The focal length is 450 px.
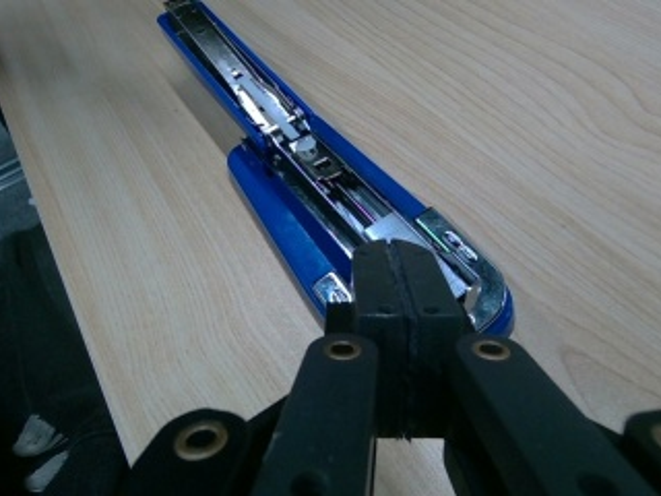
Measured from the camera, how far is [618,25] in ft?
0.755

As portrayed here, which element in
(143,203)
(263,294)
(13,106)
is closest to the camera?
(263,294)

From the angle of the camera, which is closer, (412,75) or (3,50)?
(412,75)

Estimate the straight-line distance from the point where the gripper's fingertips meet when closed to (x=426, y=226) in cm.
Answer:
5.1

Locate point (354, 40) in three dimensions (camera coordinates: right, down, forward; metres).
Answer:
(0.014, -0.119, 0.256)

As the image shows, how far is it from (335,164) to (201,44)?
0.102 meters

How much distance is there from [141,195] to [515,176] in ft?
0.549

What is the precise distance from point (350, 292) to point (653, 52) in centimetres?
20.2

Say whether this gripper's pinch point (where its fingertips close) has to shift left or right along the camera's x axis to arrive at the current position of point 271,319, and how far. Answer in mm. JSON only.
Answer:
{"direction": "left", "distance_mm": 35}

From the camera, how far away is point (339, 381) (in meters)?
0.063

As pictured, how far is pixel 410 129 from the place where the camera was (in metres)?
0.210

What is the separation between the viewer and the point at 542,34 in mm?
235

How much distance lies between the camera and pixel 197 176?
21.3 centimetres

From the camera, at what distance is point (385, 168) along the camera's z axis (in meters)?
0.198

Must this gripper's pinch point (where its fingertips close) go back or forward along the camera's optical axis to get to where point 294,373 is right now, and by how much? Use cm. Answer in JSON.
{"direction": "forward", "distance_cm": 4.1}

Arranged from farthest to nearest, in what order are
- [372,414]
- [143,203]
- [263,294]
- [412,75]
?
1. [412,75]
2. [143,203]
3. [263,294]
4. [372,414]

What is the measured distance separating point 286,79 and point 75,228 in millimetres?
128

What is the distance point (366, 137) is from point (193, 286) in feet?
0.336

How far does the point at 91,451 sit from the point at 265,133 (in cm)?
17.1

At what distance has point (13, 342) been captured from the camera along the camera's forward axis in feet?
0.845

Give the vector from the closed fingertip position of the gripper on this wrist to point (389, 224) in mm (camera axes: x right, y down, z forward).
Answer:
(5, -14, 32)

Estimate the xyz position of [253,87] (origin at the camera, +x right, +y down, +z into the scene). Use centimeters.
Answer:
(-3.3, -6.8, 19.1)

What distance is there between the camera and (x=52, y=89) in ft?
0.889

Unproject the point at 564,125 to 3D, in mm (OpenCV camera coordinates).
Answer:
(106, -55, 197)

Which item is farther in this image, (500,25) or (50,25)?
(50,25)

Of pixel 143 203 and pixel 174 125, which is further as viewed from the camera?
pixel 174 125

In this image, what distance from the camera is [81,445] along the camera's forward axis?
0.220 metres
